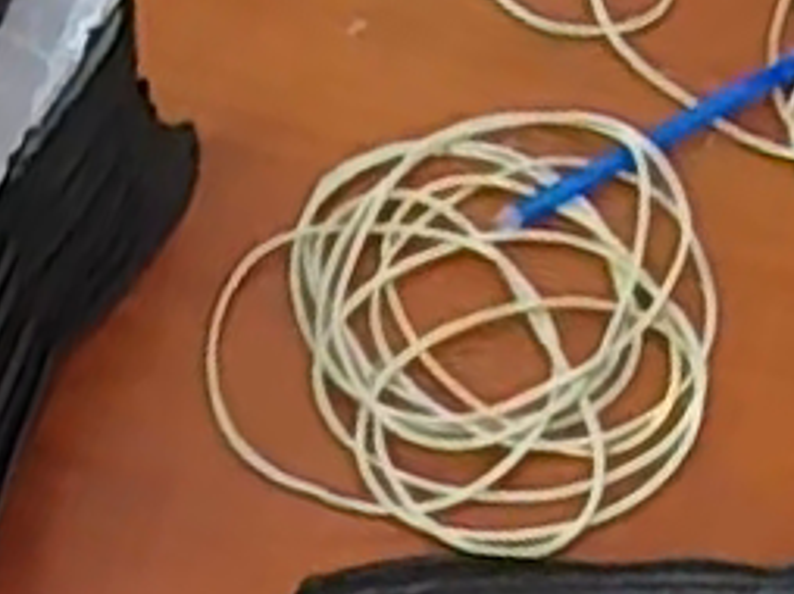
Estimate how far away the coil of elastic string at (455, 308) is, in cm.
42.9
